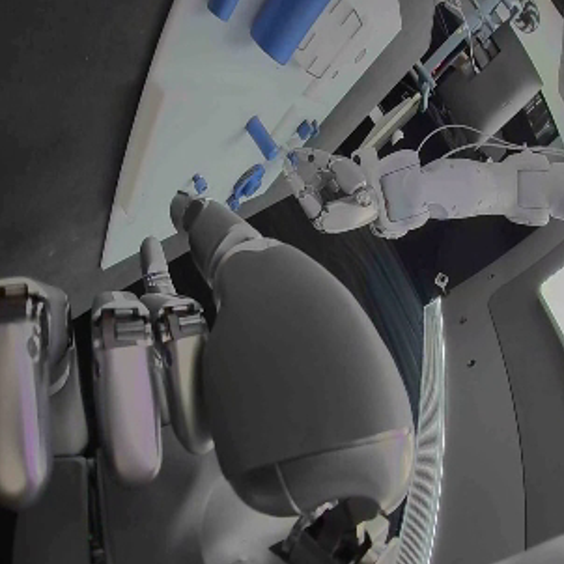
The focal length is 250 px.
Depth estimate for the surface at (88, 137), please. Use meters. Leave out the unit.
0.11

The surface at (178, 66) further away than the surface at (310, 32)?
No

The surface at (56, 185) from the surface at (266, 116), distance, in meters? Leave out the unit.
0.22

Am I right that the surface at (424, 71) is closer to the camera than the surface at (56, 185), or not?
No

